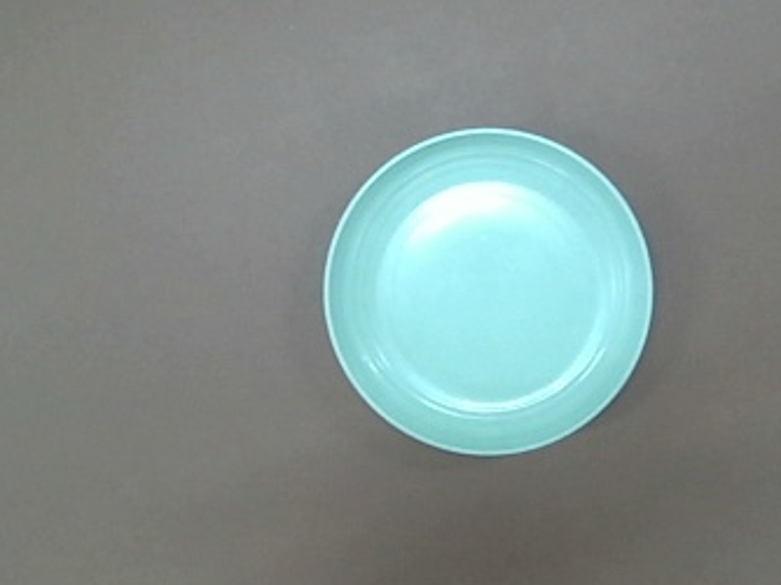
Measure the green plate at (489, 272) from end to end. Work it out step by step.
True size ≈ 19.7 cm
Opposite edges: (488, 129), (488, 455)
Size in pixels = 455 − 129 = 326 px
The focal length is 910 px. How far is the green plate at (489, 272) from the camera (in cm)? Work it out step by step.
Distance from the camera = focal length × true size / size in pixels = 910 × 19.7 / 326 = 55.0 cm
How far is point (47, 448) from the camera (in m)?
0.584
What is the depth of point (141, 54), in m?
0.559
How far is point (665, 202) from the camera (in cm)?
56.5
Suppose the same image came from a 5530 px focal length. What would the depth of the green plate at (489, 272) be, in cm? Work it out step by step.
Distance from the camera = focal length × true size / size in pixels = 5530 × 19.7 / 326 = 334.2 cm
